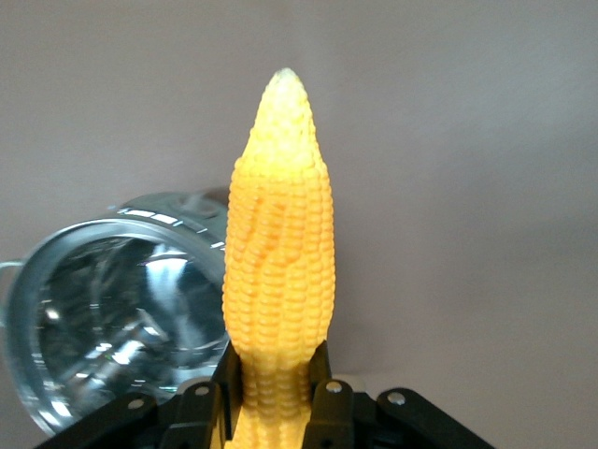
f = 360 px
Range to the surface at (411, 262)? approx. 38.5 cm
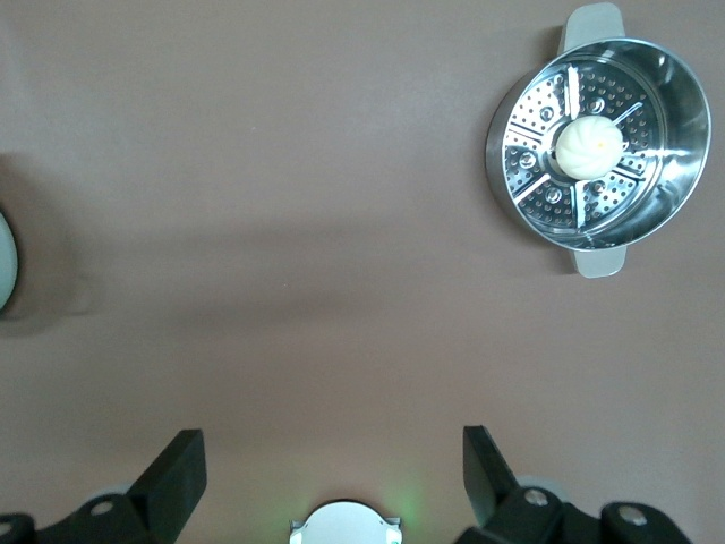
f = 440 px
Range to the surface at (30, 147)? approx. 57.6 cm
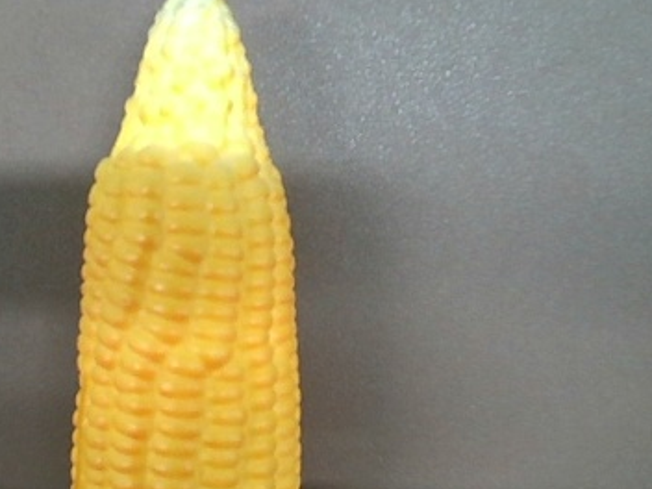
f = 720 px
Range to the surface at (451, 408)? approx. 16.5 cm
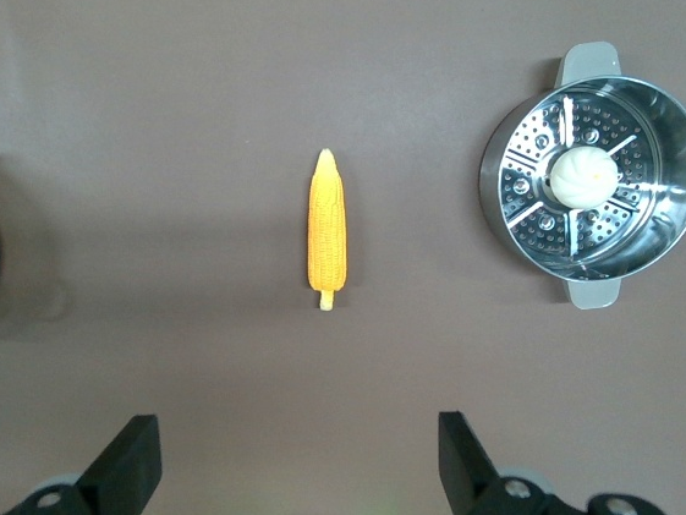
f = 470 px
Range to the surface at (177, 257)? approx. 63.6 cm
